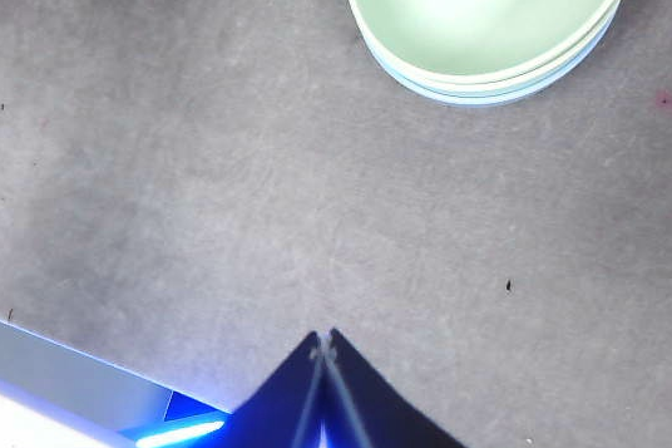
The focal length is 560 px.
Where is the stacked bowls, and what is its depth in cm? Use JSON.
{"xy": [493, 13], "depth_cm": 33.9}
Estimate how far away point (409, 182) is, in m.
0.351
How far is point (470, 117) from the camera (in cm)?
34.4
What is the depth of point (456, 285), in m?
0.338
